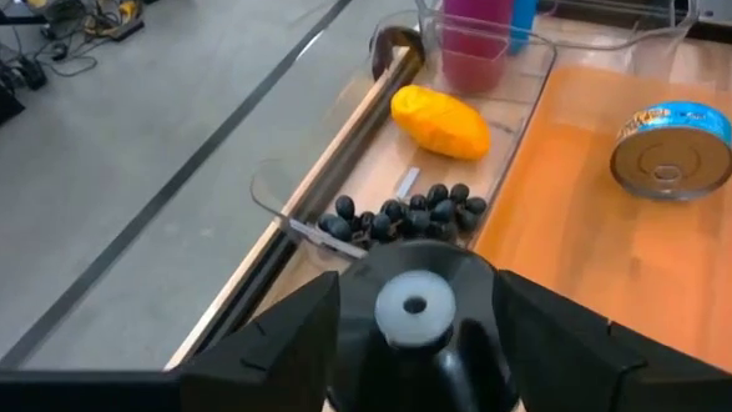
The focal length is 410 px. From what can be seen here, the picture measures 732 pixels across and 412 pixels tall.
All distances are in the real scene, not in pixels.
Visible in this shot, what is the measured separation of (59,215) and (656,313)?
2.04 m

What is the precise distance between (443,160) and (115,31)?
107.61 inches

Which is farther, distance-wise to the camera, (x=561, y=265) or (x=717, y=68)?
(x=717, y=68)

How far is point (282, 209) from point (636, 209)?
323mm

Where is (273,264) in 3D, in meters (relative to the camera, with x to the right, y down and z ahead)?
(-0.083, 0.053, 0.367)

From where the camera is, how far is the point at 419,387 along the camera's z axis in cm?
10.0

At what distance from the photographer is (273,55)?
2.12 m

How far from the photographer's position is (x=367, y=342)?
10.8 centimetres

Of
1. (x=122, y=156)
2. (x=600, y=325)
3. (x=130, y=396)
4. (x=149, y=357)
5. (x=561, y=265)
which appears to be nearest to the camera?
(x=130, y=396)

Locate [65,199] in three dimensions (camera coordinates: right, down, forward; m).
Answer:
(-1.275, -0.028, 1.755)

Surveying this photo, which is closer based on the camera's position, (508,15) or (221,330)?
(221,330)

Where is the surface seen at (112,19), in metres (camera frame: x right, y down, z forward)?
(-1.534, -1.131, 2.520)

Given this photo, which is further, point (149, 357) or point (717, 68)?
point (149, 357)

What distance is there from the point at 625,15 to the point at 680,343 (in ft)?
1.34

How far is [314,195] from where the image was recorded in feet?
1.32

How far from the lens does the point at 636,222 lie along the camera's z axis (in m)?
0.34

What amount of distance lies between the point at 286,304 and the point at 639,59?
54.2 cm

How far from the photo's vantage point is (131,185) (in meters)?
1.73

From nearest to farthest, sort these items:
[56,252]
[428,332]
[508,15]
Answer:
[428,332] < [508,15] < [56,252]

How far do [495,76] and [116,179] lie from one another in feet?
5.94

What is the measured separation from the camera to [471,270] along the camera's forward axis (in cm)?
11.9

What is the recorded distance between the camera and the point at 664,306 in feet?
0.99

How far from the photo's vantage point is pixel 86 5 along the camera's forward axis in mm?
2652
